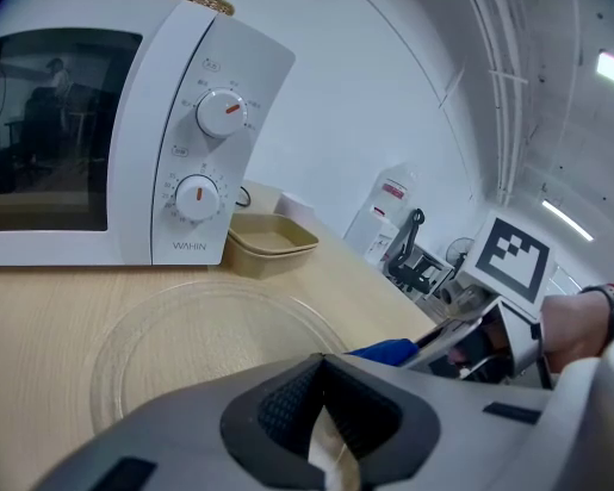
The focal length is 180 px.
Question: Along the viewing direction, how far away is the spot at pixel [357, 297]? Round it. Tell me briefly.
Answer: Roughly 32 centimeters from the viewpoint.

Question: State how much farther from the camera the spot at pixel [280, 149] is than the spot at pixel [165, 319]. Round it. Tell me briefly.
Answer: Estimated 88 centimeters.

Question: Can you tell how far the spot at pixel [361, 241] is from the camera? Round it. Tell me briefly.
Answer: Approximately 157 centimeters.

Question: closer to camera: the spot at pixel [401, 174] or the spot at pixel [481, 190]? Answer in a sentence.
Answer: The spot at pixel [401, 174] is in front.

